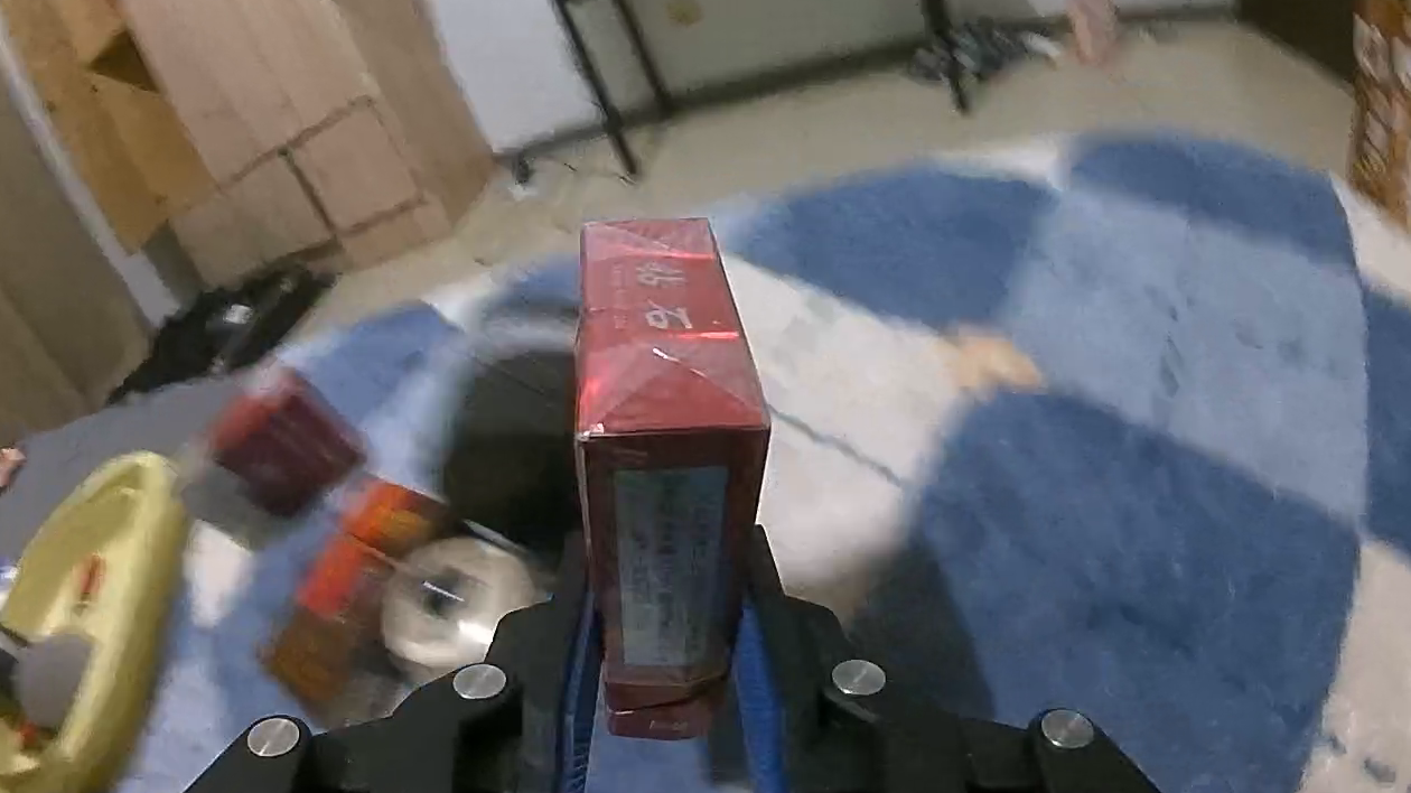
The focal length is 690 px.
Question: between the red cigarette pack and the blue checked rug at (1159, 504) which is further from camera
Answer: The blue checked rug

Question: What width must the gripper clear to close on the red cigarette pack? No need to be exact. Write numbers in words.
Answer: Two centimetres

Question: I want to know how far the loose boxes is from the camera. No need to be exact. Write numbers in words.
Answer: Twenty-four centimetres

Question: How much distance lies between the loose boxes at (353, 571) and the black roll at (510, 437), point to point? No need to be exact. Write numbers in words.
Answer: Ten centimetres

